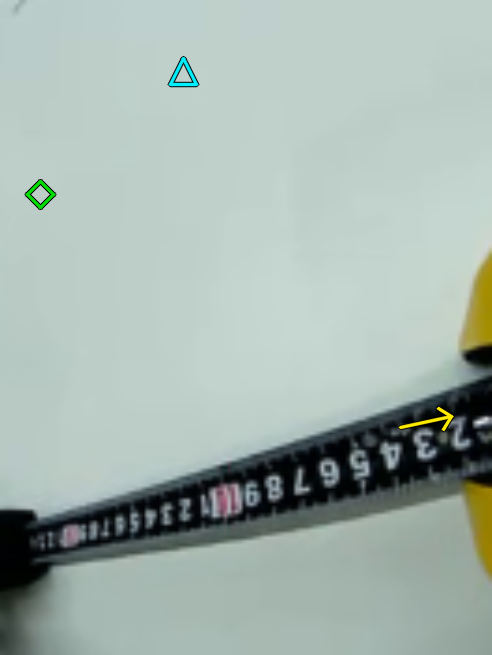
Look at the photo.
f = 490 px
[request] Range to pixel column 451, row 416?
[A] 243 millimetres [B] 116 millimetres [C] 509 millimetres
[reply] [B]
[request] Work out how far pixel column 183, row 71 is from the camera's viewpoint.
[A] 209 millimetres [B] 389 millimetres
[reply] [A]
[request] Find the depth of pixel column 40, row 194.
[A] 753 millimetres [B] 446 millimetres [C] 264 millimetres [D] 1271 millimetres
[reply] [C]
